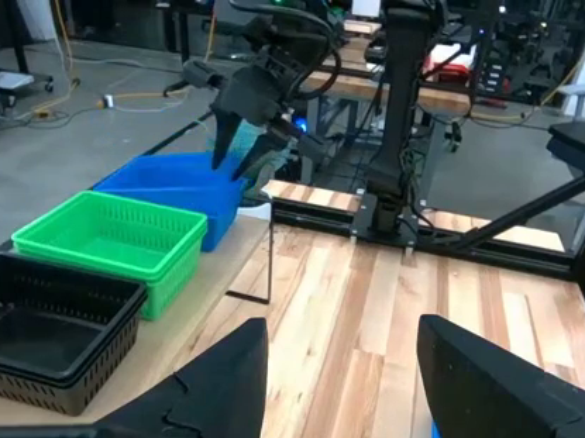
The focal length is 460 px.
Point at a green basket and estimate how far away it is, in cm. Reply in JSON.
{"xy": [106, 233], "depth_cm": 51.8}
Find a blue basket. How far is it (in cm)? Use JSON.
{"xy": [172, 180], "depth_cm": 60.1}
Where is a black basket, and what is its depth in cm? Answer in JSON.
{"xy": [19, 331], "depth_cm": 40.5}
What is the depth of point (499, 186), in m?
2.832
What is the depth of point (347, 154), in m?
2.976
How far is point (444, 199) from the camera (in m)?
2.626
